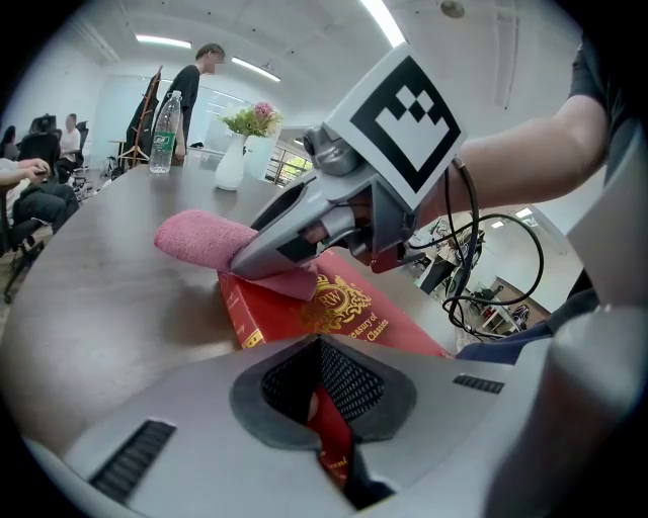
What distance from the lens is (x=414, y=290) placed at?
404mm

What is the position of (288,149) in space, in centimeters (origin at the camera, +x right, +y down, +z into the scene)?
(-113.8, -387.7, 464.8)

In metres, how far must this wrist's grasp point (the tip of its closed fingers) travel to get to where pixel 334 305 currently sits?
0.046

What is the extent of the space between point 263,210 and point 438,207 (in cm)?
17.6

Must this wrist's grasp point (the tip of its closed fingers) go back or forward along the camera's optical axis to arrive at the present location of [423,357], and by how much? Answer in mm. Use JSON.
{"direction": "back", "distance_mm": 54}

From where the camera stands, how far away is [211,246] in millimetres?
117

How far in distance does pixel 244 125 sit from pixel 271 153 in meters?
5.187

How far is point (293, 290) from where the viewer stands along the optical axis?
0.144 metres

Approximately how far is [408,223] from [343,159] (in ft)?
0.217

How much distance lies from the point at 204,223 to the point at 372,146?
146 millimetres

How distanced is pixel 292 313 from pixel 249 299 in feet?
0.122

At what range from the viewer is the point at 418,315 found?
0.978ft

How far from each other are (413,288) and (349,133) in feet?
1.506

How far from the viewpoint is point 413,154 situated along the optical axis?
0.075 m

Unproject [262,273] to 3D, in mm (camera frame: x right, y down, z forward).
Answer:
(-50, 13, 128)

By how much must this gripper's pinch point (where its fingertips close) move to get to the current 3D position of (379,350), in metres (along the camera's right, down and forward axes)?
(0.021, -0.008, -0.044)

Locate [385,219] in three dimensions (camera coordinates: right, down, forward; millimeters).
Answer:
(46, -28, 102)

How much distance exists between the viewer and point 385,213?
99 millimetres

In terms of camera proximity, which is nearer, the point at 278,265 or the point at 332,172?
the point at 332,172

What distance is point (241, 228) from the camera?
0.131m

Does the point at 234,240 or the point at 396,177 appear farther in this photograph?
the point at 234,240

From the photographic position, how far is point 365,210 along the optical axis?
10.9cm

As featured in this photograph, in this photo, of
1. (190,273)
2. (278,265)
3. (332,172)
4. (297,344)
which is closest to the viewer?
(297,344)

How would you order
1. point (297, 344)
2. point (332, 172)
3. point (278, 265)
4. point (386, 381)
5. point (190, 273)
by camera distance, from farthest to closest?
point (190, 273) → point (278, 265) → point (332, 172) → point (297, 344) → point (386, 381)

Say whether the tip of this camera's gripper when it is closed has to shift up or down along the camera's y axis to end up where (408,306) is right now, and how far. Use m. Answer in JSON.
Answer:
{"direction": "down", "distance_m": 0.054}

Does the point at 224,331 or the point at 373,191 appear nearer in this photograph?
the point at 373,191

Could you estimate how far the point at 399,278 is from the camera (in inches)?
16.94
